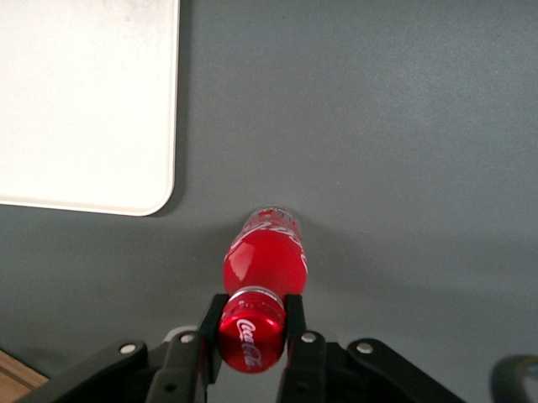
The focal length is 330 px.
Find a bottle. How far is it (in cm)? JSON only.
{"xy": [264, 269], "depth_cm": 16.0}
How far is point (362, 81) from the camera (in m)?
0.273
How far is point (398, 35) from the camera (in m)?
0.266
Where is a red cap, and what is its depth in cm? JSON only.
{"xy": [253, 322], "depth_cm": 11.9}
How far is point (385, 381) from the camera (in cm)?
8.7
